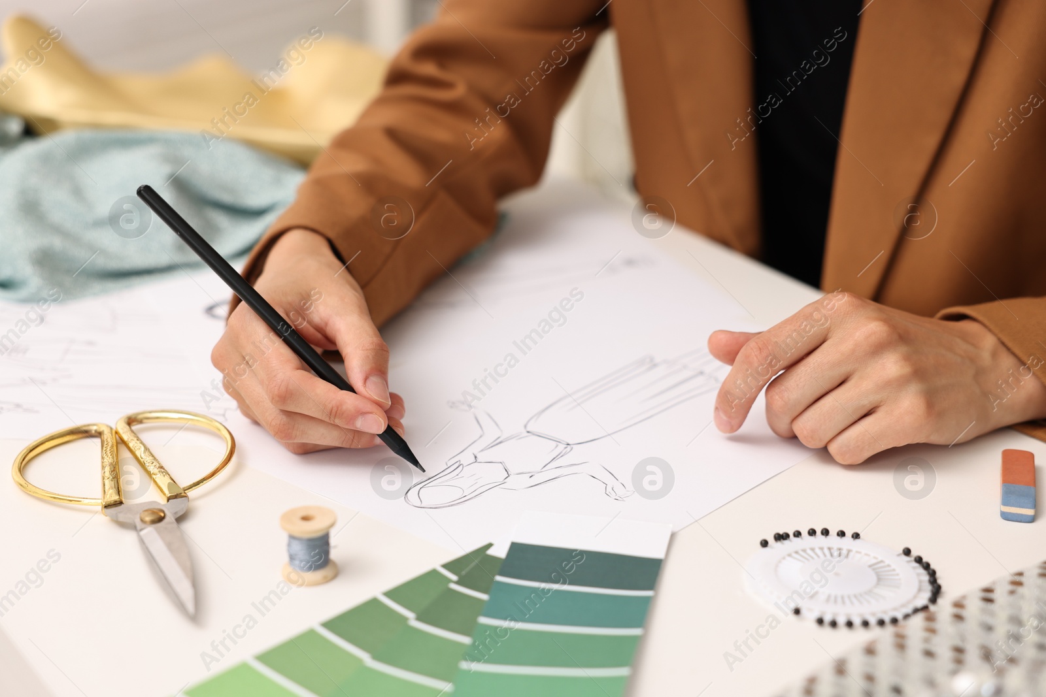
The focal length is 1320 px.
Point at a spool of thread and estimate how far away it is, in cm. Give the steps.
Location: (308, 545)
Opposite edges: (308, 506), (310, 584)
Apparent span = sqrt((310 - 308)^2 + (584 - 506)^2) = 78 px
Real span ≈ 2.7 cm
Depth = focal length * real span / apparent span = 1320 * 2.7 / 78 = 45.7 cm
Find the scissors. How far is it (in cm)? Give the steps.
Location: (144, 512)
Opposite edges: (72, 426), (193, 587)
Apparent span = sqrt((193 - 72)^2 + (587 - 426)^2) = 201 px
Real span ≈ 7.3 cm
Depth = focal length * real span / apparent span = 1320 * 7.3 / 201 = 47.9 cm
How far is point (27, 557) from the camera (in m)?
0.46
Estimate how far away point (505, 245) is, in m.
0.74
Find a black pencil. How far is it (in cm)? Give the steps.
Location: (261, 309)
Opposite edges: (140, 186), (423, 470)
Apparent span = sqrt((423 - 140)^2 + (470 - 186)^2) = 401 px
Real span ≈ 16.2 cm
Depth = focal length * real span / apparent span = 1320 * 16.2 / 401 = 53.3 cm
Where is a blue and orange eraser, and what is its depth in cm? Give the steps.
Location: (1018, 486)
Opposite edges: (1018, 451), (1018, 522)
Apparent span = 522 - 451 = 71 px
Real span ≈ 2.7 cm
Depth = focal length * real span / apparent span = 1320 * 2.7 / 71 = 50.2 cm
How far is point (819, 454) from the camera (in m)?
0.53
